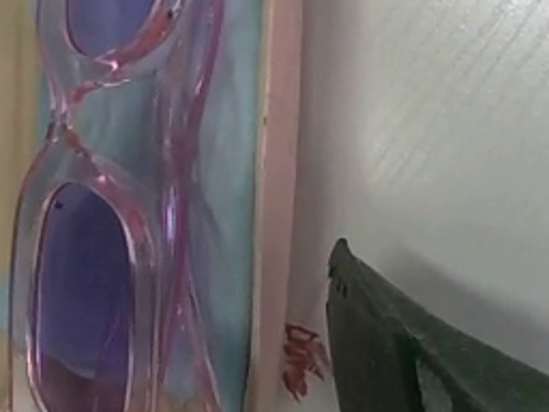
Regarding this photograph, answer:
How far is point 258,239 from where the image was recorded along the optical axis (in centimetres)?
16.0

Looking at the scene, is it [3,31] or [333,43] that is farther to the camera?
[3,31]

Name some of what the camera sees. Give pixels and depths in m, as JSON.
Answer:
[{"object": "light blue cloth", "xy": [230, 97], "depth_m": 0.158}, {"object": "pale pink-purple sunglasses", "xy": [123, 121], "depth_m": 0.161}]

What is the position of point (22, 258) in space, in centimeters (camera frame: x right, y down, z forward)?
(-5.2, 1.1, 17.1)

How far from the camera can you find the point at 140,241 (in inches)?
6.27

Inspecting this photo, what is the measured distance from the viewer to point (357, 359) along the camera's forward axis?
0.128 metres

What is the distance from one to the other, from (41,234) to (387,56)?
3.02 inches

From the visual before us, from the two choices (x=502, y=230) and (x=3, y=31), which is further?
(x=3, y=31)

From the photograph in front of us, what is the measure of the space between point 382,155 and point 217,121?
0.032 m

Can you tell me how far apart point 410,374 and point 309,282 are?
75 millimetres

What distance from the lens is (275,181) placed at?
0.162 meters

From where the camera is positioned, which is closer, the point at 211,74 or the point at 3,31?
the point at 211,74

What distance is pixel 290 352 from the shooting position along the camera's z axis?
178 millimetres

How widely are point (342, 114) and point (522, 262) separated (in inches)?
1.70

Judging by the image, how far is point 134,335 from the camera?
0.532 feet

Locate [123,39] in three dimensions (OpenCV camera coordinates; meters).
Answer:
(-0.029, -0.032, 0.159)

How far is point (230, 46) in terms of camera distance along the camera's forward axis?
0.157 meters

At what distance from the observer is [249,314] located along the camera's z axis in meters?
0.161
